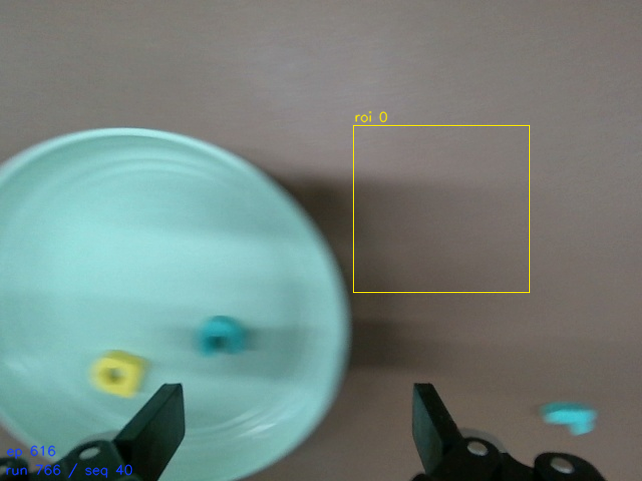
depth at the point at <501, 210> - 206 mm
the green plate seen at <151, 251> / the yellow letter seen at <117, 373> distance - 78 mm
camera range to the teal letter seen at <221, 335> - 214 mm
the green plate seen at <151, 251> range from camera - 205 mm
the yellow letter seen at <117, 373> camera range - 222 mm
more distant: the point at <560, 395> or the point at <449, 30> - the point at <560, 395>
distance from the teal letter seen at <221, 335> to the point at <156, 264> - 52 mm
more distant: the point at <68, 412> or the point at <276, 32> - the point at <68, 412>
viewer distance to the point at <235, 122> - 194 mm
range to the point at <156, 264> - 207 mm
